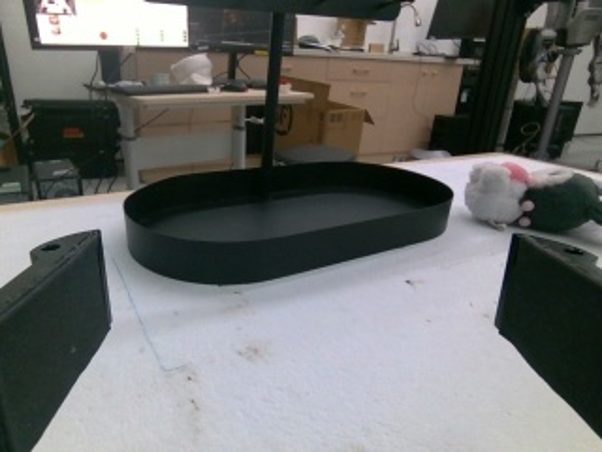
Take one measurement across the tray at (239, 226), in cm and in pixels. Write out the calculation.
True span ≈ 25.2 cm
Edge pixels: (129, 236), (449, 207)
Span in pixels = √((449 − 129)² + (236 − 207)²) = 321 px
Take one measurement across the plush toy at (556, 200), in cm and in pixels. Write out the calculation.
True span ≈ 5.3 cm
Edge pixels: (555, 230), (559, 170)
Span in pixels = √((559 − 555)² + (230 − 170)²) = 60 px
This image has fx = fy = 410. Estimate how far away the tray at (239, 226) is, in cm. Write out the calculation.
Distance from the camera = focal length × true span ÷ span in pixels = 410 × 25.2 ÷ 321 = 32.2 cm
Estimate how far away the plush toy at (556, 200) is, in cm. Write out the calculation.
Distance from the camera = focal length × true span ÷ span in pixels = 410 × 5.3 ÷ 60 = 36.2 cm
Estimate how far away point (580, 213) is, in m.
0.344
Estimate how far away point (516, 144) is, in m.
3.494
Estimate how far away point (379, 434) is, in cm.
16.1
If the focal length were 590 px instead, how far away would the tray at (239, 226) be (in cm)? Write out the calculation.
Distance from the camera = focal length × true span ÷ span in pixels = 590 × 25.2 ÷ 321 = 46.3 cm
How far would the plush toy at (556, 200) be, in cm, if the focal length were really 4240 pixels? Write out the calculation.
Distance from the camera = focal length × true span ÷ span in pixels = 4240 × 5.3 ÷ 60 = 374.5 cm
